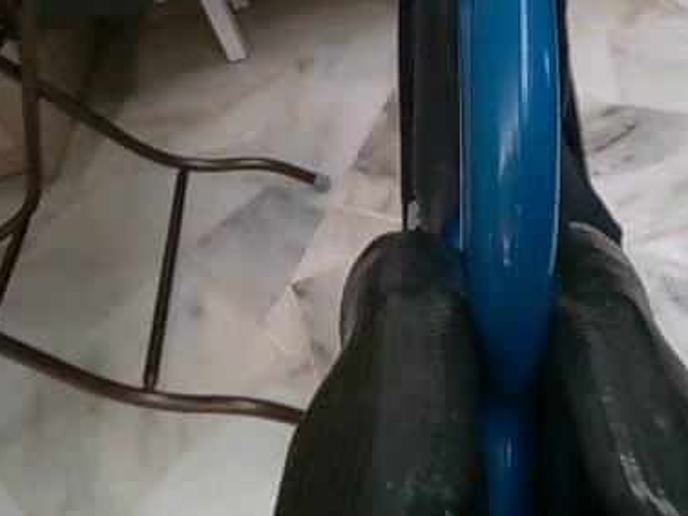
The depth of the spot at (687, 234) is 0.932 metres.
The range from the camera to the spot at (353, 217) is 1.125 metres.
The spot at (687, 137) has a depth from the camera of 1.045 metres.
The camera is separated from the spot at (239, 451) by 0.911 metres.
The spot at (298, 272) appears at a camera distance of 1.080 metres.
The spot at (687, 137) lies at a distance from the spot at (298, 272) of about 0.619 metres.
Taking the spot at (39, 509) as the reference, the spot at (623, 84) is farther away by 0.225 metres.
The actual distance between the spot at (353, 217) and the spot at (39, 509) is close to 0.554 metres.
